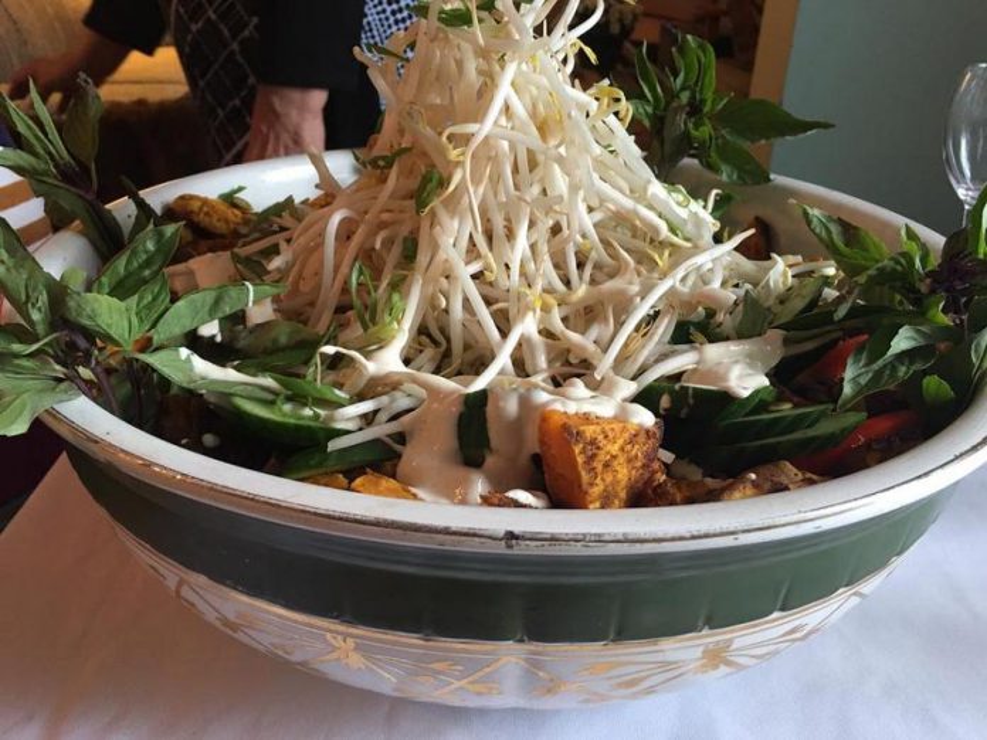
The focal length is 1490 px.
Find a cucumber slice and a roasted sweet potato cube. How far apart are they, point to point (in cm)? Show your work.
Cucumber slice: at (782, 444), depth ~ 52.0 cm
Roasted sweet potato cube: at (596, 460), depth ~ 47.5 cm
Gap in the image plane ~ 6.8 cm
Depth gap = 52.0 - 47.5 = 4.5 cm
Total distance = sqrt(gap in the image plane**2 + depth gap**2) = sqrt(6.8**2 + 4.5**2) = 8.2 cm
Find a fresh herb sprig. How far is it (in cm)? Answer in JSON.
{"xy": [706, 116], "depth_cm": 73.9}
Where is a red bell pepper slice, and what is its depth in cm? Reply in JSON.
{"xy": [860, 441], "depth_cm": 52.8}
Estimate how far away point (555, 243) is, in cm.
58.7
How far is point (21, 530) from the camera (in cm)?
63.7
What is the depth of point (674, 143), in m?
0.741
